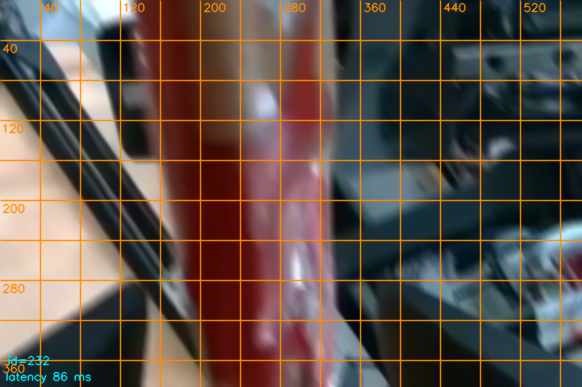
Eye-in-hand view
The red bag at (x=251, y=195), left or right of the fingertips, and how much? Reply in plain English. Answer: From here, 0.5 centimeters to the left.
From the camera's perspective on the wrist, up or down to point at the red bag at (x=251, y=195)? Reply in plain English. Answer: Shift up, then it points at the red bag at (x=251, y=195).
